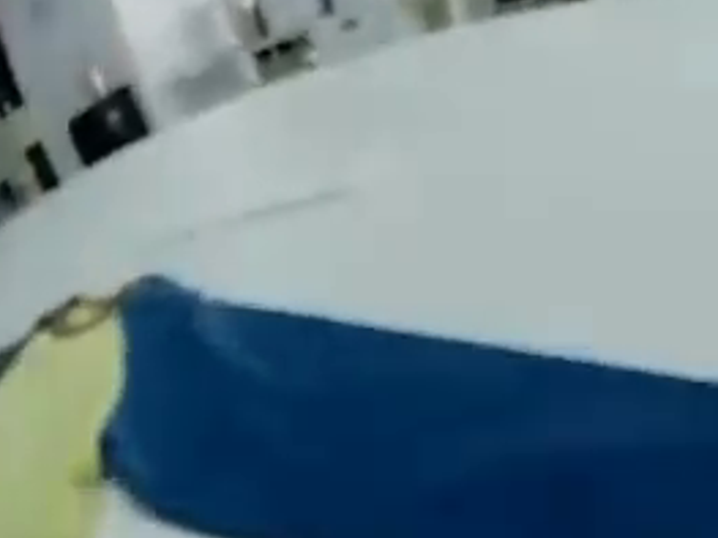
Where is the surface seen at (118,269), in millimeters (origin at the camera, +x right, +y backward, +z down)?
(-254, -559, -4)

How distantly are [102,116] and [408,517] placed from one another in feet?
9.428

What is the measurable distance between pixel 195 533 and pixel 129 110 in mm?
2875

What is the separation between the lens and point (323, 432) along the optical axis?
23.5 cm

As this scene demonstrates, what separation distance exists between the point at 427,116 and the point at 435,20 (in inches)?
94.89

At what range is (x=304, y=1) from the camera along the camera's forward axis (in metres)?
2.361

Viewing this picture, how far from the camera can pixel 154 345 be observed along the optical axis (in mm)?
366

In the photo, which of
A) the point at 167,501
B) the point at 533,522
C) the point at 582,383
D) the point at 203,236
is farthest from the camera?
the point at 203,236

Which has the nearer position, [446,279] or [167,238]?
[446,279]

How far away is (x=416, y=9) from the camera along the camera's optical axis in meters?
2.465

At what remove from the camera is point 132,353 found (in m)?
0.373

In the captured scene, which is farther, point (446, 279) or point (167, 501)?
point (446, 279)

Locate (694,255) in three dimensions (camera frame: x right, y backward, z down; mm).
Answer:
(152, -229, -8)

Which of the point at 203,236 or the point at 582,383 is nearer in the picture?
the point at 582,383

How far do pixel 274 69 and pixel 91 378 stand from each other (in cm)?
334.1

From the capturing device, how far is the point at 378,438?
219mm

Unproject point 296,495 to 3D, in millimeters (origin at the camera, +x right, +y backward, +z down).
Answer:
(-29, -213, 86)

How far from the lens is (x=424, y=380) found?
23.6 centimetres

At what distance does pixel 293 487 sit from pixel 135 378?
0.174 meters

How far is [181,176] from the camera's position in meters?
0.764

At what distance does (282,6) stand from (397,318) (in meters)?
2.468

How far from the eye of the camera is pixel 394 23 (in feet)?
7.544

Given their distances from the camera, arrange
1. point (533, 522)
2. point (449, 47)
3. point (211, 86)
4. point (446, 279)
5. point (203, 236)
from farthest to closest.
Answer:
point (211, 86)
point (449, 47)
point (203, 236)
point (446, 279)
point (533, 522)
